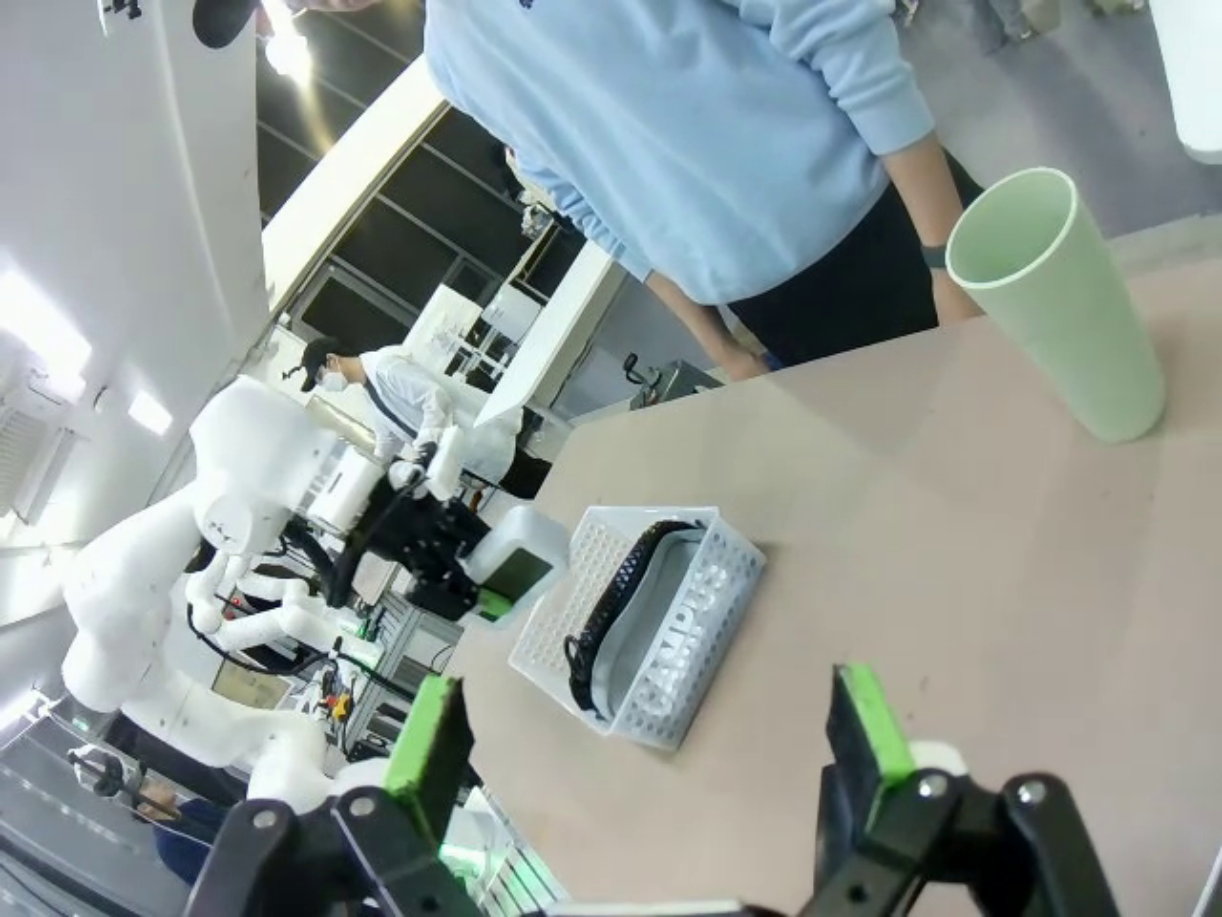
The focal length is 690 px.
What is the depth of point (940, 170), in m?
0.543
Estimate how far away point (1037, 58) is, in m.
2.060
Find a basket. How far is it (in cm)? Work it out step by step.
Location: (657, 631)
Endpoints: (582, 723), (694, 507)
Size in pixels = √((694 − 582)² + (723 − 507)²) = 243 px
True size ≈ 21.3 cm
Depth = focal length × true size ÷ size in pixels = 690 × 21.3 ÷ 243 = 60.5 cm
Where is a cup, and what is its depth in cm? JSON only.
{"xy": [1058, 302], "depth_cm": 28.0}
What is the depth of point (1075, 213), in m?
0.256
